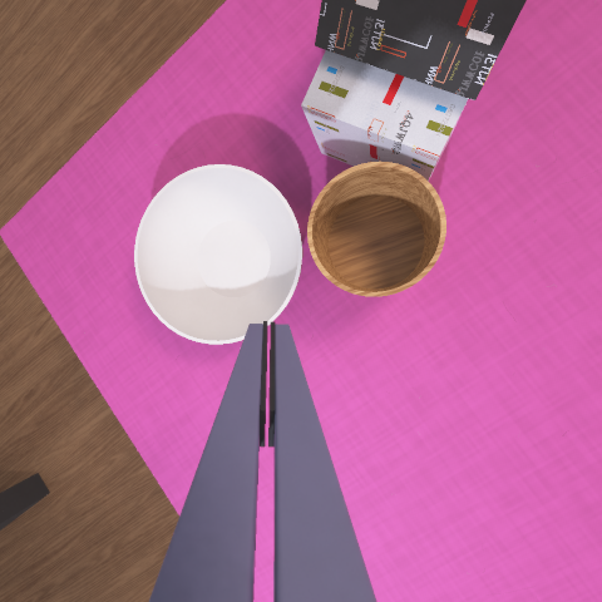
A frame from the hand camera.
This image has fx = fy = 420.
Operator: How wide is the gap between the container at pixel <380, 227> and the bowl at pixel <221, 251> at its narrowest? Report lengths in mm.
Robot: About 9 millimeters.
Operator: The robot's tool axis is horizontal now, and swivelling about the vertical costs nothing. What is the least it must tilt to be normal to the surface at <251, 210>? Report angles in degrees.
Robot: About 49°.
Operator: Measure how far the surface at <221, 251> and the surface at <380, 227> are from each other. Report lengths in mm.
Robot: About 116 millimeters.
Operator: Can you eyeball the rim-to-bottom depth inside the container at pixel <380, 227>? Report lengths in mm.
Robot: About 65 millimeters.
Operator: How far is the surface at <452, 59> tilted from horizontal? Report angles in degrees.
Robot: About 50°.
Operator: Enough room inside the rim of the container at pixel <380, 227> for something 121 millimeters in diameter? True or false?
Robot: False.
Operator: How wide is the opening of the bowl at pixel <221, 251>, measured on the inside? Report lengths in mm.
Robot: About 113 millimeters.
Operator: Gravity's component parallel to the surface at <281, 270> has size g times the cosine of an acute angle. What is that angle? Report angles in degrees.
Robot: About 47°.
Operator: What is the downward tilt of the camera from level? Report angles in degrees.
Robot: About 80°.
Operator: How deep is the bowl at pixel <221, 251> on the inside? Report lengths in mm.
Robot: About 38 millimeters.
